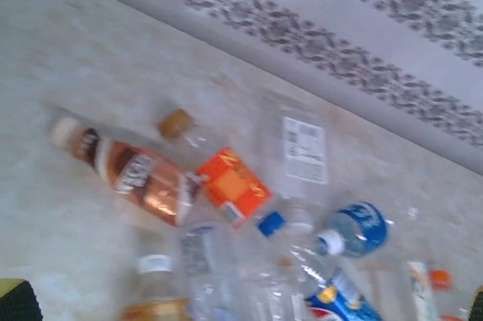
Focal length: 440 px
Prompt: how much to nudge the hand left or right for the orange cap near (178,122)
(in cm) Digits only. Positive means right.
Response: -8.3

Prompt: Camera-to-orange-label bottle near (235,190) range? (in cm) Digits only.
Response: 47.5

Prompt: How far left/right must the TCP travel to sit in line with the orange-label bottle near (235,190)? (in cm) Digits only. Count right as positive.
Response: -1.8

Prompt: Estimate how much forward motion is left before the fingertips draw even with the orange cap near (178,122). (in cm) Digits only.
Response: 39.0

